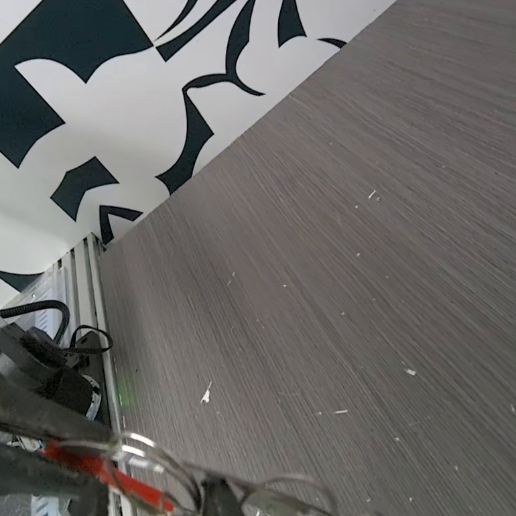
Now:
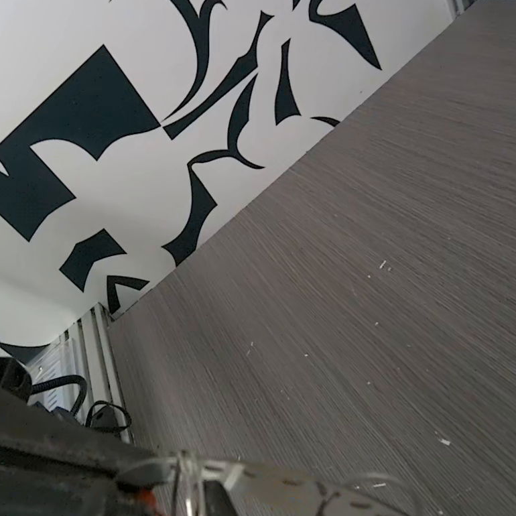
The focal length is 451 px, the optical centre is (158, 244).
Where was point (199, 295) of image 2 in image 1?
[187, 225]
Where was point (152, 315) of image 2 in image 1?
[141, 245]
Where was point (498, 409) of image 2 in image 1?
[469, 340]
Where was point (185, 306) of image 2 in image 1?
[173, 236]
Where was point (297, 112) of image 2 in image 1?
[302, 32]
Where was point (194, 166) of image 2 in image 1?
[189, 91]
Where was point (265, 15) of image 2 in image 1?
out of view
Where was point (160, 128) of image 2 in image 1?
[153, 48]
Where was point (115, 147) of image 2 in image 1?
[105, 68]
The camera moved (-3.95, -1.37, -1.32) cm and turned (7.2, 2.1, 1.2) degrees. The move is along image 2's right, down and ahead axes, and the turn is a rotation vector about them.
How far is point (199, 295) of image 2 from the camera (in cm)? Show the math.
Same point in image 1: (187, 225)
Lens distortion: small
With the camera's turn undone = (187, 225) rotated by (-7.2, -2.1, -1.2) degrees = (171, 281)
Disparity in x = 171 - 199 = -28 px
Pixels from centre = 171 - 158 = 13 px
Depth = (focal length · move right - pixels from centre · move ahead) / disparity = (451 · (-3.95) - 13 · (-1.32)) / (-28) = (-1781.45 - (-17.16)) / (-28) = -1764.29 / (-28) = 63.0 cm
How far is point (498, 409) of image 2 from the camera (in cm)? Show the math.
Same point in image 1: (469, 340)
Lens distortion: small, but non-square pixels can throw off triangulation
Depth by eye ≈ 32.8 cm
